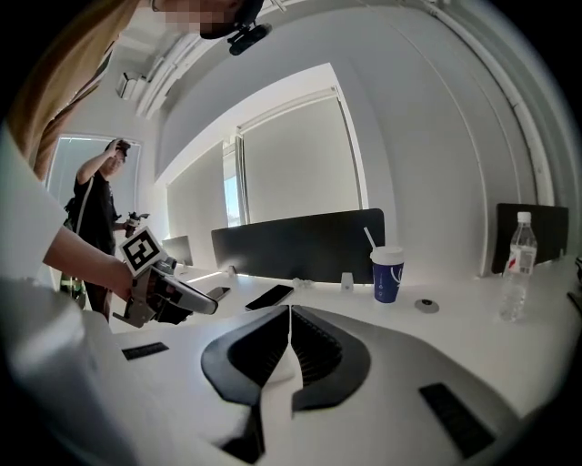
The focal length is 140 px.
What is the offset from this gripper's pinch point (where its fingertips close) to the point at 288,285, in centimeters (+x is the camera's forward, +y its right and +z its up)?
(39.5, -0.3, -13.9)

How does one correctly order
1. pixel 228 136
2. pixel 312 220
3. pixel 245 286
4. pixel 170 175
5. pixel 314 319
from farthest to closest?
pixel 170 175 > pixel 228 136 > pixel 245 286 > pixel 312 220 > pixel 314 319

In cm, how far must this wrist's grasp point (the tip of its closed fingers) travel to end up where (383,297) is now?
31.8

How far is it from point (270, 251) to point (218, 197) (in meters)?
0.71

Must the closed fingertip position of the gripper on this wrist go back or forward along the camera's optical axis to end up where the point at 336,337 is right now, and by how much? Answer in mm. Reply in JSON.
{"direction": "back", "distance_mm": 46}

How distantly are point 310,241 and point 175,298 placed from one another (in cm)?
39.0

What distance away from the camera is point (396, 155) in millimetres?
383

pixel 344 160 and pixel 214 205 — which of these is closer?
pixel 344 160

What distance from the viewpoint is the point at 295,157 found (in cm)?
74.0

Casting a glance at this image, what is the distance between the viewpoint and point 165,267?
0.18 m

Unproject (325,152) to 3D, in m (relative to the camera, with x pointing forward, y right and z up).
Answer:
(0.673, 0.185, 0.449)

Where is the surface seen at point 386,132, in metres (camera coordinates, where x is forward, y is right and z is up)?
(0.381, 0.358, 0.383)

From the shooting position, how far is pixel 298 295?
0.42 metres

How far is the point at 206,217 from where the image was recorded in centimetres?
102.8

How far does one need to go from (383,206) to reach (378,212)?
0.09 meters

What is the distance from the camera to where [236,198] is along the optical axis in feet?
3.08

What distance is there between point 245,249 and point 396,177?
666mm

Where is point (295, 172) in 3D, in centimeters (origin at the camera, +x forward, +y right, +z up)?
(75.3, 2.2, 36.0)

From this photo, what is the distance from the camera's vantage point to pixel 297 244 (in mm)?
481

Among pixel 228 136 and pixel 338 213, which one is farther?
pixel 228 136

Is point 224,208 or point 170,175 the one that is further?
point 170,175

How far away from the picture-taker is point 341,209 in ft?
2.23

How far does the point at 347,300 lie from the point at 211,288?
0.54 m

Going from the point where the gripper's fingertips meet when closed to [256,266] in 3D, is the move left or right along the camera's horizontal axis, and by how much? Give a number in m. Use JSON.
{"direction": "left", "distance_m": 0.143}

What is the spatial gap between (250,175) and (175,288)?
0.88m

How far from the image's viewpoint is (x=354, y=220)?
1.280ft

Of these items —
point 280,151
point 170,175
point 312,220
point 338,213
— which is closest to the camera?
point 338,213
